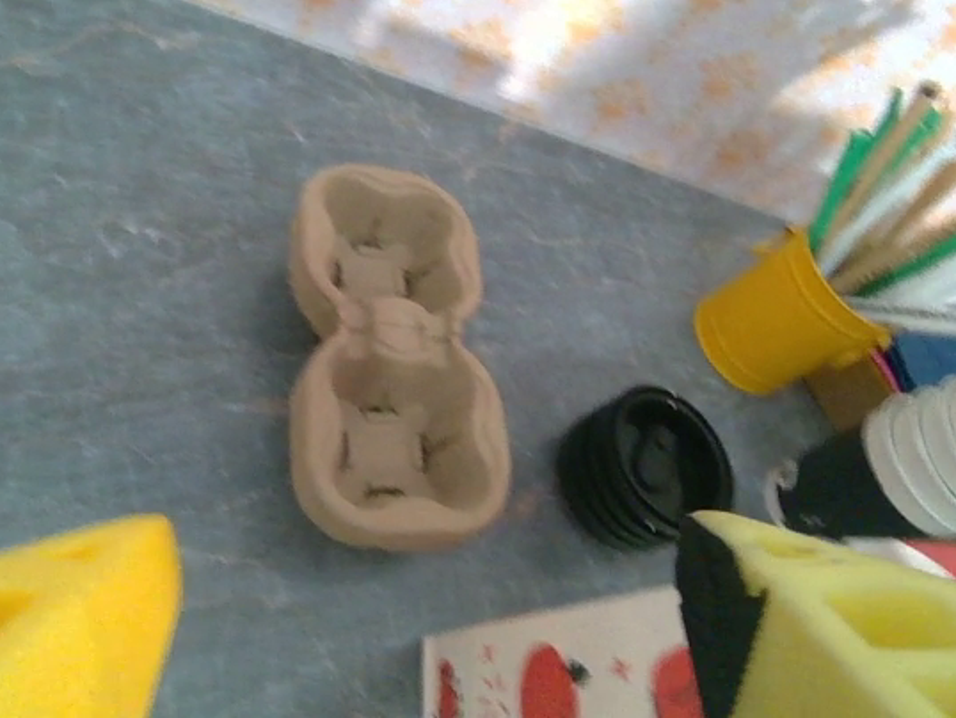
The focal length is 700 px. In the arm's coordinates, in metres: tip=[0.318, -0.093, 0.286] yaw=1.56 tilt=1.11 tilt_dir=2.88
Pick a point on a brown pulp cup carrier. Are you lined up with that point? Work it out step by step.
Brown pulp cup carrier: at (397, 420)
Where the gripper would land if lowered straight down: (147, 699)
Offset right in the picture ≈ 0.100 m
Offset up in the picture ≈ 0.135 m
Picture right, in the arm's axes = (cos(yaw), sin(yaw)) = (cos(1.56), sin(1.56)) = (0.011, 1.000)
Picture up, in the arm's axes = (-sin(yaw), cos(yaw)) = (-1.000, 0.011)
Move = offset right × picture right + offset up × picture up = 0.100 × (0.011, 1.000) + 0.135 × (-1.000, 0.011) = (-0.134, 0.101) m
New position = tip + move = (0.318, -0.093) + (-0.134, 0.101) = (0.184, 0.008) m
Length of the move = √((-0.134)² + 0.101²) = 0.168 m
Lined up (within 0.02 m)? 0.168 ≥ 0.02, so no
